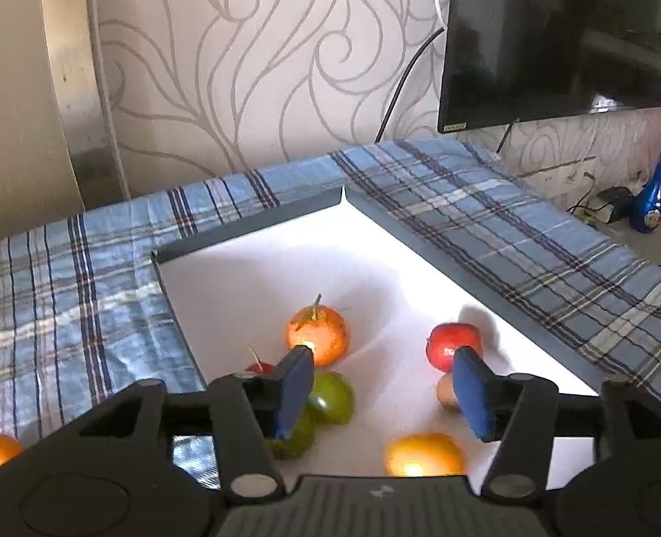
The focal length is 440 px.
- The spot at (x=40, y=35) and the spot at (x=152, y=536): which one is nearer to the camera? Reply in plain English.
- That would be the spot at (x=152, y=536).
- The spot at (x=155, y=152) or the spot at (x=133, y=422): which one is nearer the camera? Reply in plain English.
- The spot at (x=133, y=422) is closer.
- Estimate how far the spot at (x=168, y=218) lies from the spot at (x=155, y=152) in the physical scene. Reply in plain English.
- Somewhere around 0.186 m.
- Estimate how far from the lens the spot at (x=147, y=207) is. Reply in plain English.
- That's 0.400 m.
